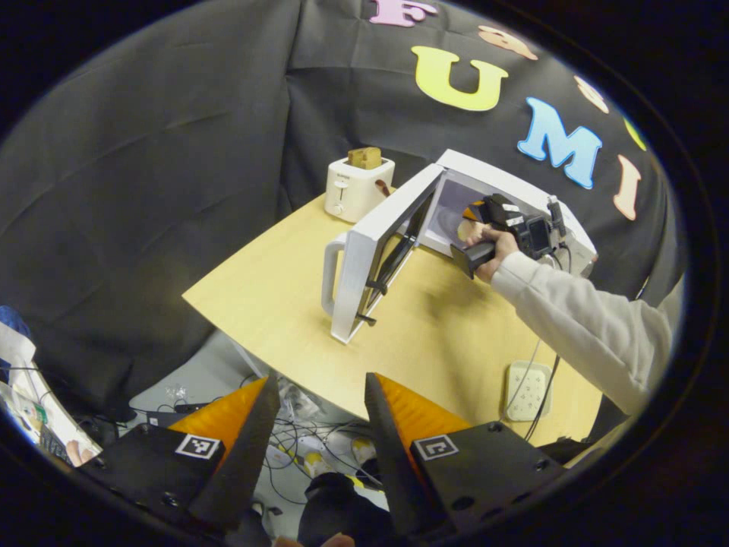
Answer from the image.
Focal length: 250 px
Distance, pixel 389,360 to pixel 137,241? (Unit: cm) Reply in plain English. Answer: The real-world distance between pixel 389,360 and pixel 137,241 is approximately 78.8 centimetres.
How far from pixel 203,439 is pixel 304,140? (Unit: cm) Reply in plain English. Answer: Pixel 203,439 lies at a distance from pixel 304,140 of about 110.4 centimetres.
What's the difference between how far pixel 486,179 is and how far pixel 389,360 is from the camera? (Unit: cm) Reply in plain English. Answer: The additional distance from the camera to pixel 486,179, beyond pixel 389,360, is 7.4 centimetres.
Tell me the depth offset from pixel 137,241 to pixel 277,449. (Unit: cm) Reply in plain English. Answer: Pixel 277,449 is more remote from the camera than pixel 137,241 by 19.5 centimetres.
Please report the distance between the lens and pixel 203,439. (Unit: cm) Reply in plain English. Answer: Along the camera's viewing axis, pixel 203,439 is 5.3 centimetres out.
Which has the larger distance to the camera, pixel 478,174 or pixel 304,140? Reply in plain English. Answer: Between pixel 478,174 and pixel 304,140, the greater distance from the camera belongs to pixel 304,140.
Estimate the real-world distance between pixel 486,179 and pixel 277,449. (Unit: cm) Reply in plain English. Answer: The distance of pixel 486,179 from pixel 277,449 is about 122.4 centimetres.
